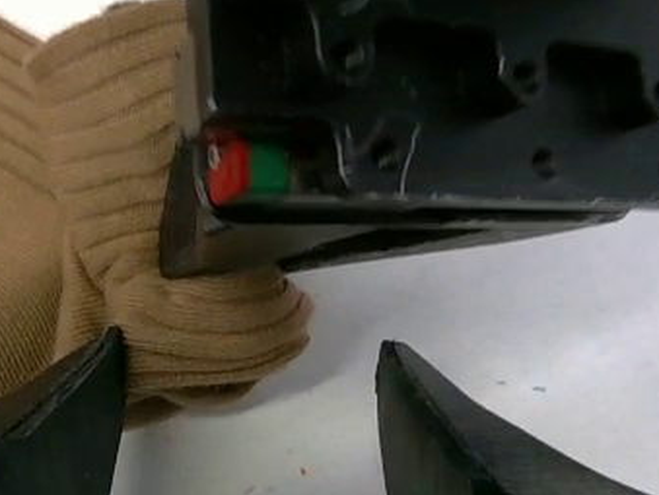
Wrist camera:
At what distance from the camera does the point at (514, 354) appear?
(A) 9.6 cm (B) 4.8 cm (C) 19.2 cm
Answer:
C
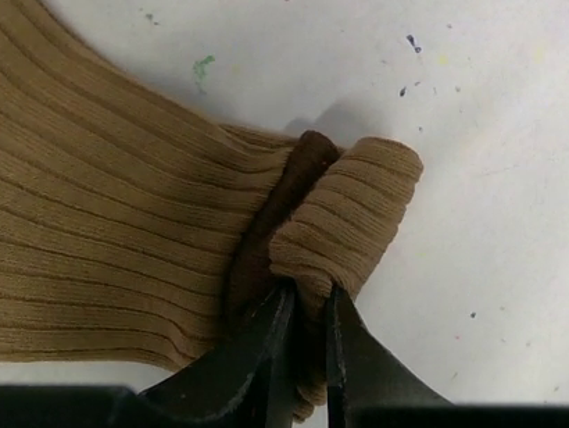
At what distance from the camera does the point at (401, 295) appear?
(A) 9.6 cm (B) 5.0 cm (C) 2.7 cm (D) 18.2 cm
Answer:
D
